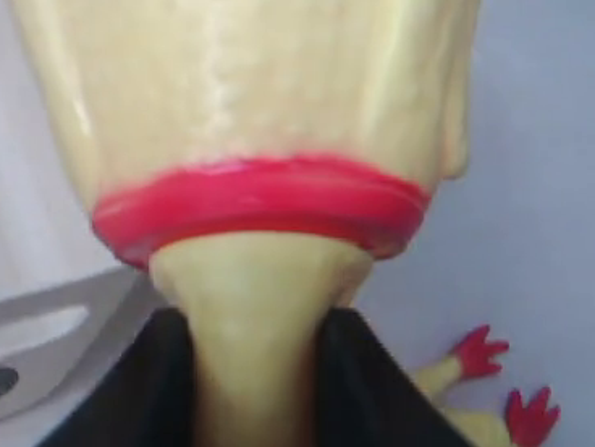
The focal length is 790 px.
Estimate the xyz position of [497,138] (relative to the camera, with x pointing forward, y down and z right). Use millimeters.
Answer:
(623, -66, 154)

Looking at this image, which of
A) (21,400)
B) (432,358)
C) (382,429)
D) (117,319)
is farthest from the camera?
(432,358)

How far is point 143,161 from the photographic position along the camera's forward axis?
0.100m

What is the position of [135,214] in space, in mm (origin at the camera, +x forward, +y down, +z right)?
(101, -1, -21)

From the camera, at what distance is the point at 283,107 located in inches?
3.72

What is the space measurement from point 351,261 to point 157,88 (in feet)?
0.109

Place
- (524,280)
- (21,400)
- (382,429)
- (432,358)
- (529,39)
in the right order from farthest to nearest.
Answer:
(529,39), (524,280), (432,358), (21,400), (382,429)

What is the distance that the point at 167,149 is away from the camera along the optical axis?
98 millimetres

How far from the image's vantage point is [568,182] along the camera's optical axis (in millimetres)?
630

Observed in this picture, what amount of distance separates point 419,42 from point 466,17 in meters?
0.011

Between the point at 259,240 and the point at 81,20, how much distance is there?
0.037m

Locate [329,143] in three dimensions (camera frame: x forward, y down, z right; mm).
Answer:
(96, -10, 4)

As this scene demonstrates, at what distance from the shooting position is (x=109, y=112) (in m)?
0.101

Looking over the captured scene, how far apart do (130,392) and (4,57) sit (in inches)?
14.24

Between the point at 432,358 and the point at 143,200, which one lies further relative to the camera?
the point at 432,358

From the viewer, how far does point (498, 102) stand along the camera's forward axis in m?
0.651

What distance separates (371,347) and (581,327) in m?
0.475

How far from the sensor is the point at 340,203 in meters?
0.096

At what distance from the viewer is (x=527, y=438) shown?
46.2 cm

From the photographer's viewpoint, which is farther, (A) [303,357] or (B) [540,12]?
(B) [540,12]

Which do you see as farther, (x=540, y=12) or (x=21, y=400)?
(x=540, y=12)

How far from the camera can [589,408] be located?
19.92 inches

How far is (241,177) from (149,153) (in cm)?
1.3
